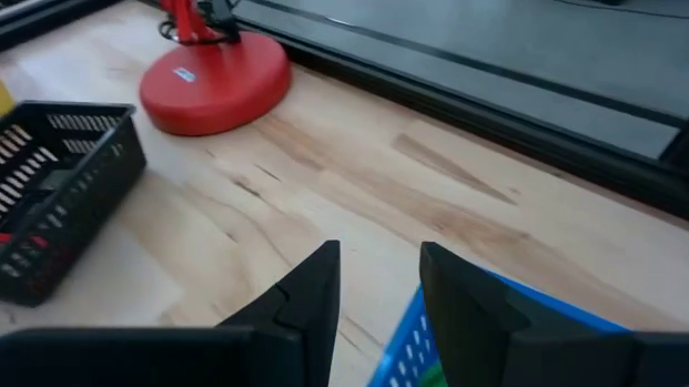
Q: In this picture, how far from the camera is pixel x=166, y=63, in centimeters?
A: Close to 36.8 centimeters.
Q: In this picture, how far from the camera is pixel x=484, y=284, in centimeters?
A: Close to 7.6 centimeters.
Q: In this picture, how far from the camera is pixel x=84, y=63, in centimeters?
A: Close to 45.3 centimeters.
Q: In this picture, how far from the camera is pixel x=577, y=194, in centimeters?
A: Close to 23.9 centimeters.
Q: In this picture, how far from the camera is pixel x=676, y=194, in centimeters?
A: Close to 21.5 centimeters.
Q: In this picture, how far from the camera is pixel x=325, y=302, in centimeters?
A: Close to 7.6 centimeters.
